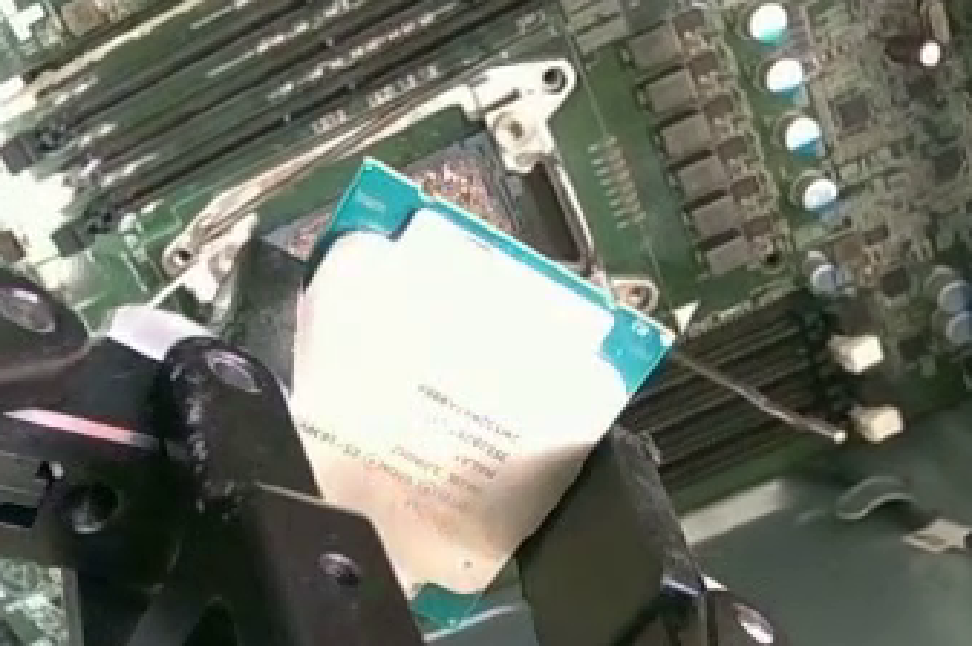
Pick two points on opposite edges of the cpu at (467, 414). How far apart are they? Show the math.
True span ≈ 4.2 cm
Edges: (298, 307), (573, 481)
Apparent span = √((573 − 298)² + (481 − 307)²) = 325 px
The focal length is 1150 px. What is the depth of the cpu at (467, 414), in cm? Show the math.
Depth = focal length × true span ÷ apparent span = 1150 × 4.2 ÷ 325 = 14.9 cm
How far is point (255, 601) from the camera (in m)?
0.082
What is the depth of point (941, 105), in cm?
25.8
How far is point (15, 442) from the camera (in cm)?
10.2
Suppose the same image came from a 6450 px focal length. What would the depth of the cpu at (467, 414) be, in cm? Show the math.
Depth = focal length × true span ÷ apparent span = 6450 × 4.2 ÷ 325 = 83.4 cm
